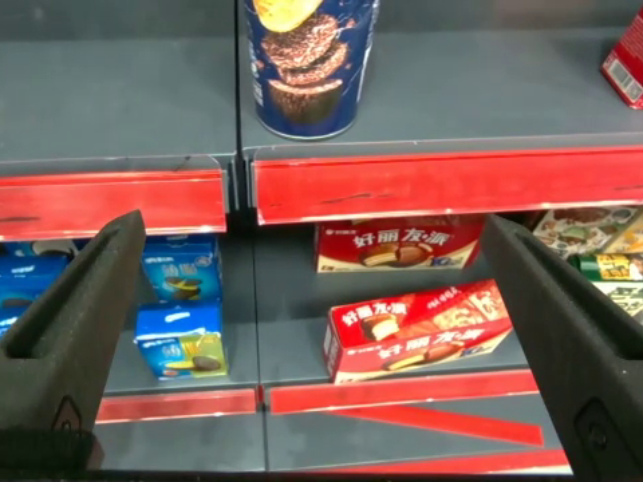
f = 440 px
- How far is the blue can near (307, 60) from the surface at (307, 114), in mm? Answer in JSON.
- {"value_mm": 33}
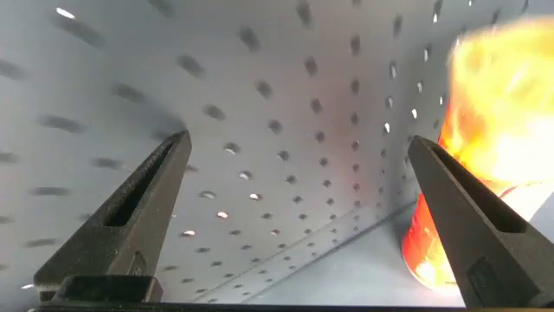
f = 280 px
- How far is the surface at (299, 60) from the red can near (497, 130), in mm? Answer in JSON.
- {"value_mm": 84}
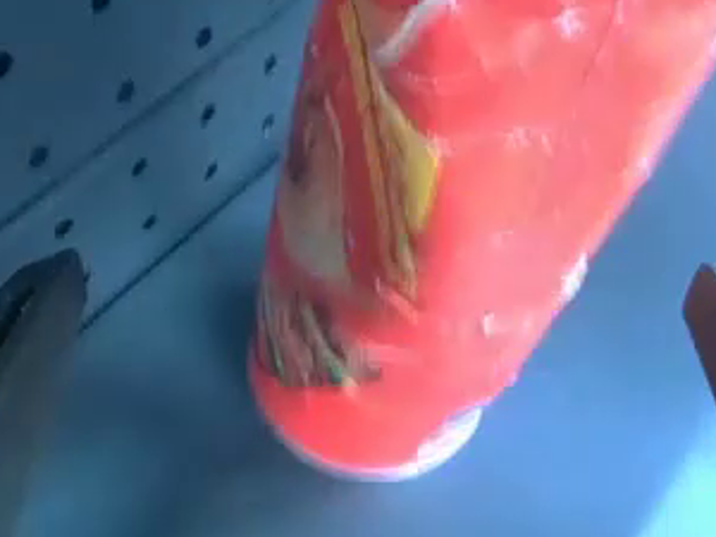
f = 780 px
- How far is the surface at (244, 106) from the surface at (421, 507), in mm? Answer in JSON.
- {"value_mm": 118}
